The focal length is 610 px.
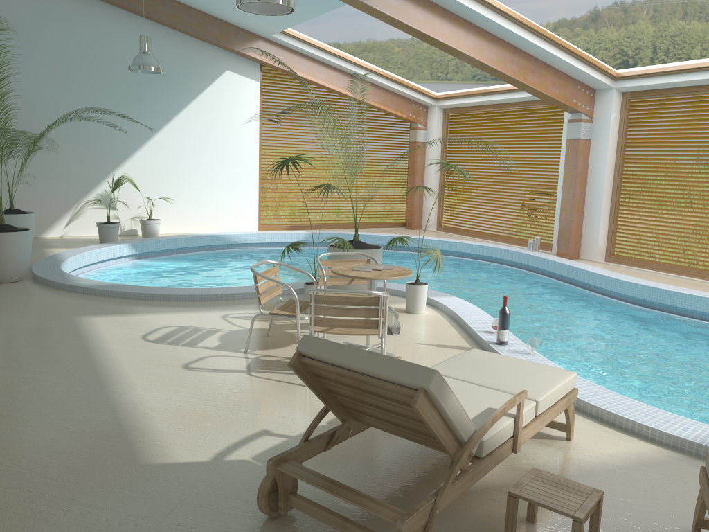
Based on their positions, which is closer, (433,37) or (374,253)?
(374,253)

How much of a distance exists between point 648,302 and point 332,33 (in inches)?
591

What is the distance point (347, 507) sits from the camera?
9.63ft

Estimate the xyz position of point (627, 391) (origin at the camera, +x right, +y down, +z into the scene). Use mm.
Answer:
(2388, 1093, 5369)

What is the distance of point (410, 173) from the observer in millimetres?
15496

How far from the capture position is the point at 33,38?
1109cm

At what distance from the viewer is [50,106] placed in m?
11.4

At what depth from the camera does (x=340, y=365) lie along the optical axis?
2554 millimetres

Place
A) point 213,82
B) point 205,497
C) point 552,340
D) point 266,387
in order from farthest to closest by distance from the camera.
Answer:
point 213,82, point 552,340, point 266,387, point 205,497

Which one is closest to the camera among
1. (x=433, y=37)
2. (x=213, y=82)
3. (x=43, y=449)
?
(x=43, y=449)

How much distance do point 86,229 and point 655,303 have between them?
10151mm

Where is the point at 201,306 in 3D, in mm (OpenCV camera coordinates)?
(-1686, 447, 6779)

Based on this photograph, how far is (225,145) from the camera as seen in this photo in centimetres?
1315

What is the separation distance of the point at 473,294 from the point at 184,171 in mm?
6859

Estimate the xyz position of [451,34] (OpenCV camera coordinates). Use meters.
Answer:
(1.46, -3.47, 9.23)

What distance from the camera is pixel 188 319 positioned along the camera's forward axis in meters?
6.21

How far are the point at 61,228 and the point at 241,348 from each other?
26.6 ft

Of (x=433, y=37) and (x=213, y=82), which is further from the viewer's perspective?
(x=213, y=82)

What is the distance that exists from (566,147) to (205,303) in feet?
24.5

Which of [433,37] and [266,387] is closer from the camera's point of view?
[266,387]

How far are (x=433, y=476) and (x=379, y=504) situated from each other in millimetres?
926

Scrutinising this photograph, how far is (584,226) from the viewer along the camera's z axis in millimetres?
11317

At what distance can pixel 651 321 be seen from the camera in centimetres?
791
